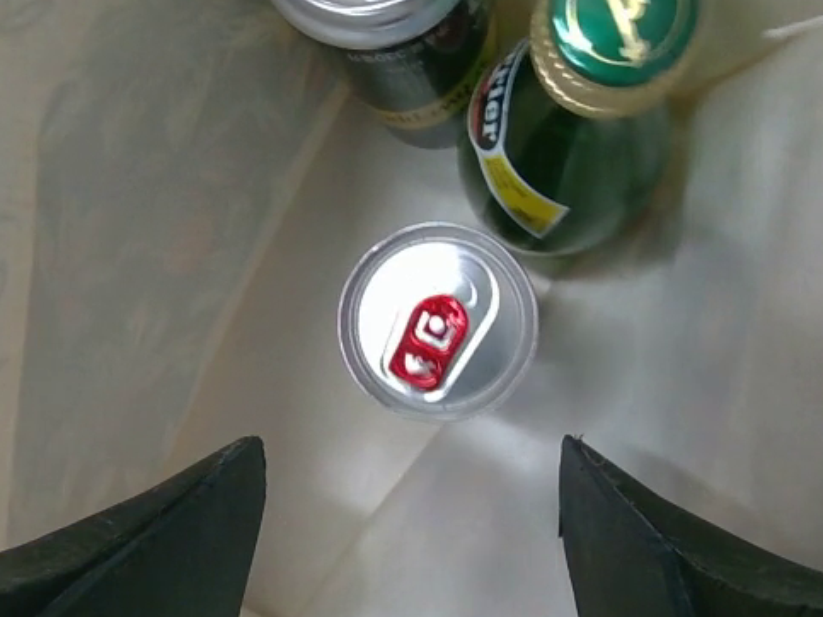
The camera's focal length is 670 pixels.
What is the depth value of the green bottle @ column 590, row 87? Answer in cm. Digits only. 11.5
What width must the gripper clear to close on the beverage can @ column 438, row 321? Answer in cm. Digits only. 5.2
The beverage can @ column 438, row 321 is how far from the camera? Answer in cm. Digits only. 17.2
